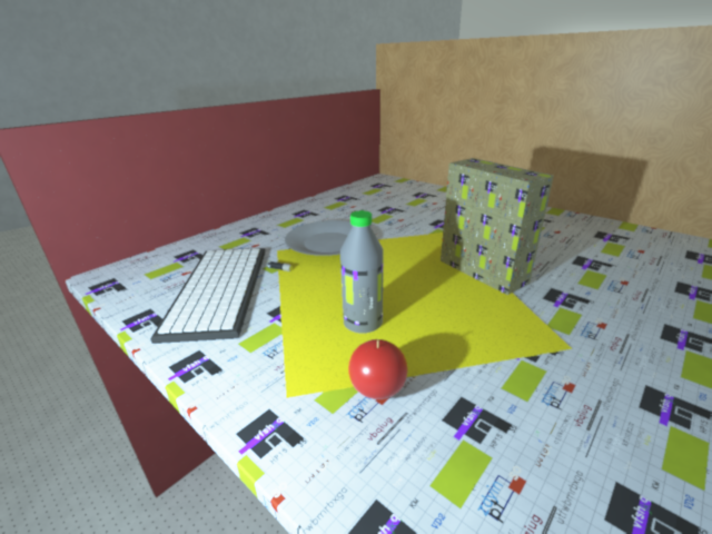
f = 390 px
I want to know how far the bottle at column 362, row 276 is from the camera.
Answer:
54.8 cm.
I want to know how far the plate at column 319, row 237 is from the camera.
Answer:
91.2 cm.
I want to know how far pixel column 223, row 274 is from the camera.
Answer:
74.0 cm.
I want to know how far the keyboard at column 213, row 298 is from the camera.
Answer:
66.4 cm.
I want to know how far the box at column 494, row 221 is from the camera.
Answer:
65.8 cm.
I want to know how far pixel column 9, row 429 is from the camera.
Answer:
132.8 cm.
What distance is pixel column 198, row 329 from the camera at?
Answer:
58.9 cm.
